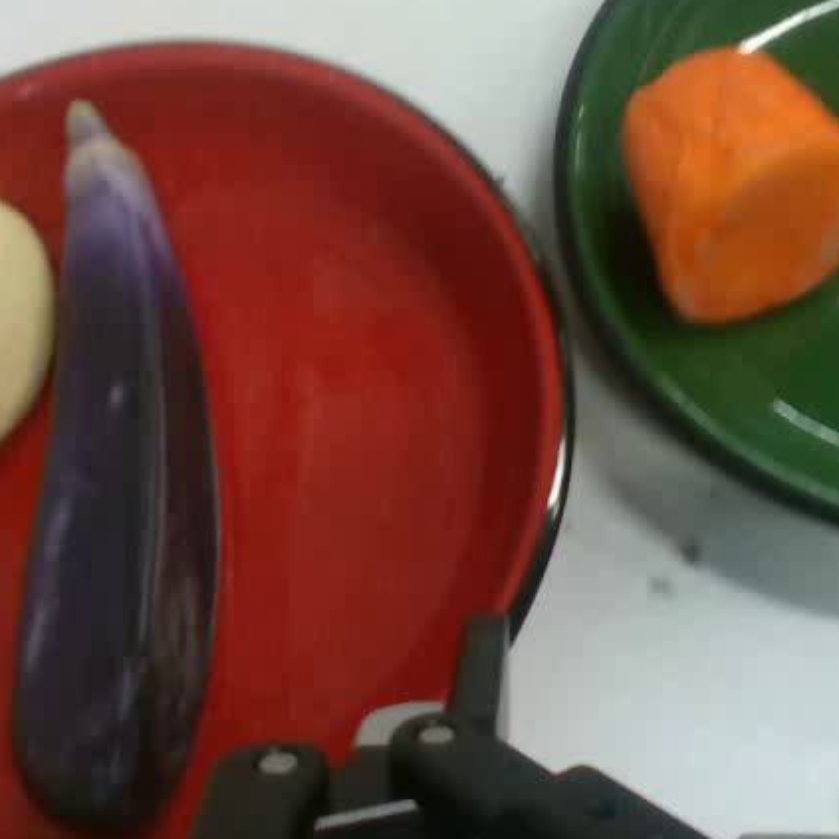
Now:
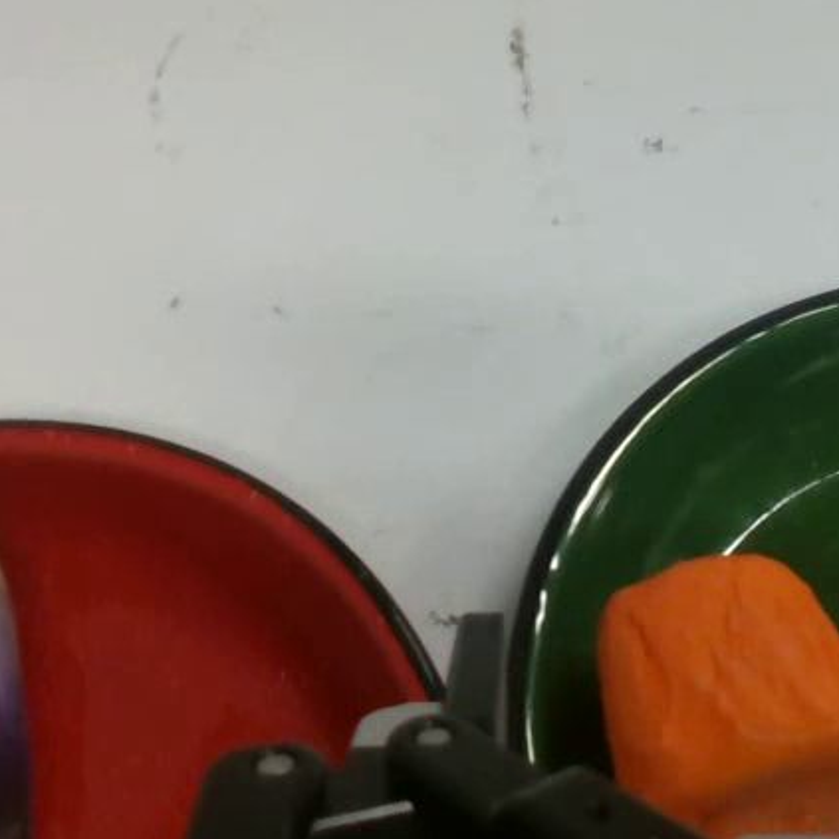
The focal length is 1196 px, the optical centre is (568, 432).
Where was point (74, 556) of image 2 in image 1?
[190, 155]
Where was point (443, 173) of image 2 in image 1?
out of view
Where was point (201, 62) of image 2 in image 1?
out of view
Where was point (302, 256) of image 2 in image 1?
out of view
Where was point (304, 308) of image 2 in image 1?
out of view
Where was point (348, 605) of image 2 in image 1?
[420, 142]
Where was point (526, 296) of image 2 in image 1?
out of view
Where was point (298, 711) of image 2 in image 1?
[390, 246]
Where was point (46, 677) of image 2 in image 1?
[186, 250]
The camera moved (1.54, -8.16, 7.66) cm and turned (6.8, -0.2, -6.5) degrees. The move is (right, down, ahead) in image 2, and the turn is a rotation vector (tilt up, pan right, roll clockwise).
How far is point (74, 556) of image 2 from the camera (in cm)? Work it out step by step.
Same point in image 1: (190, 155)
Lens distortion: small
With the camera's turn undone = (190, 155) rotated by (-6.8, 0.2, 6.5) degrees = (228, 262)
Parallax in y = 262 - 556 = -294 px
Pixels from centre = 262 - 432 = -170 px
Depth = (focal length * move down - pixels from centre * move ahead) / parallax = (1196 * (-8.16) - (-170) * 7.66) / (-294) = (-9759.36 - (-1302.2)) / (-294) = -8457.16 / (-294) = 28.8 cm
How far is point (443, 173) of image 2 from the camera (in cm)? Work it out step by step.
Same point in image 1: out of view, so can't triangulate
Depth ~ 35.7 cm
